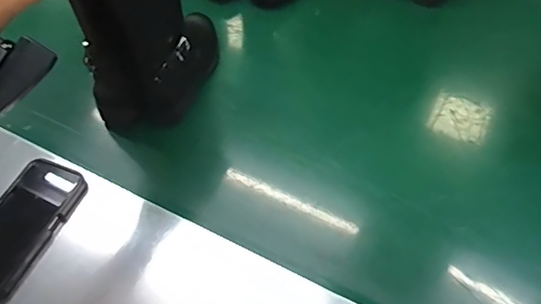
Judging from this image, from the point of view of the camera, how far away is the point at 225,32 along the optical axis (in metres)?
0.83

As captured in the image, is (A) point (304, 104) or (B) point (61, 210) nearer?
(B) point (61, 210)

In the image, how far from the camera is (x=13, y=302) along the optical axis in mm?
670

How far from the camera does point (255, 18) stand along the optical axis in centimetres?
83.1

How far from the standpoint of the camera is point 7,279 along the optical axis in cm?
51.7

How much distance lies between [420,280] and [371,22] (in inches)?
21.11

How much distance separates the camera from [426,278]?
3.198 ft

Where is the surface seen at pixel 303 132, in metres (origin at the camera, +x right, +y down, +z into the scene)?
(0.069, -0.041, 0.976)

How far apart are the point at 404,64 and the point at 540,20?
35.5 centimetres

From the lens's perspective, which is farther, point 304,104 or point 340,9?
point 304,104

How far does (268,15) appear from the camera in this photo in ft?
2.73

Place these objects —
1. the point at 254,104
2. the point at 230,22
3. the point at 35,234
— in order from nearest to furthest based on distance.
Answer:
the point at 35,234, the point at 230,22, the point at 254,104

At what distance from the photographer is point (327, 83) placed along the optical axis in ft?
3.03

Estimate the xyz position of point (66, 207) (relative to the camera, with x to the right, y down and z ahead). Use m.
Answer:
(-0.241, 0.066, 0.561)

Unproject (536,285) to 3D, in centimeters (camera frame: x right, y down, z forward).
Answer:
(43.8, 21.9, 76.3)

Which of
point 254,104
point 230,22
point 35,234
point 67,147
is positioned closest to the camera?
point 35,234

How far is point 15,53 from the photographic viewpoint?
39.7 centimetres

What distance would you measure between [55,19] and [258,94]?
372 mm

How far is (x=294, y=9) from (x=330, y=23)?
71mm

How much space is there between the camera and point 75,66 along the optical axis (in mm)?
903

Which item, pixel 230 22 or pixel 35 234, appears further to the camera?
pixel 230 22

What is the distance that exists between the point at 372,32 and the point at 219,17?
28.0 cm

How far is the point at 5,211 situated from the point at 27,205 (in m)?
0.03
